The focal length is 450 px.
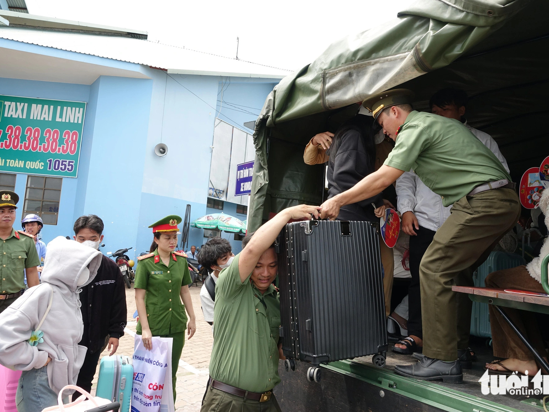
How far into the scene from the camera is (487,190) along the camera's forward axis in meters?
2.56

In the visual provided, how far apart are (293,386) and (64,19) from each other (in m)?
18.1

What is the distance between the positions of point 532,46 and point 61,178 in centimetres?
1530

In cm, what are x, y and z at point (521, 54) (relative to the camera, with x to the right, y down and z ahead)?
(178, -109, 326)

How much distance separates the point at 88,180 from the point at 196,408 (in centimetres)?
1176

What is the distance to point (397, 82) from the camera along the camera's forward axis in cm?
261

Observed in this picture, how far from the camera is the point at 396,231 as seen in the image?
348cm

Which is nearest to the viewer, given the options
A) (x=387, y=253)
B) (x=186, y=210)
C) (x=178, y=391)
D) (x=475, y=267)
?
(x=475, y=267)

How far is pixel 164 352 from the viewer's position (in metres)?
3.95

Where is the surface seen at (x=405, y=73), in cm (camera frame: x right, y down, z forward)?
(74, -75, 256)

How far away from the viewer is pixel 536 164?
15.4ft

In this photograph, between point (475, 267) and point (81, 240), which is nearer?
point (475, 267)

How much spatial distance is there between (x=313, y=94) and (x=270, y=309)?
1.54 m

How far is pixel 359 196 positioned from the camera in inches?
99.3

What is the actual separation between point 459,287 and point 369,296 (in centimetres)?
48

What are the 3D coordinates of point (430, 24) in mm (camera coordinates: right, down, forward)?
(842, -977, 2430)

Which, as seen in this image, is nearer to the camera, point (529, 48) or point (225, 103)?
point (529, 48)

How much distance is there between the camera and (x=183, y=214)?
16943 mm

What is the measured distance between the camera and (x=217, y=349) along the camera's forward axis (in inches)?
100.0

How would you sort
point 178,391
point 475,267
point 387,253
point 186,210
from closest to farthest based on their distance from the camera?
point 475,267, point 387,253, point 178,391, point 186,210

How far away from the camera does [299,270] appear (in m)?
2.37

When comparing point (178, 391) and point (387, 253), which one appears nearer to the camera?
point (387, 253)

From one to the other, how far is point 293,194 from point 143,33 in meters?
16.7
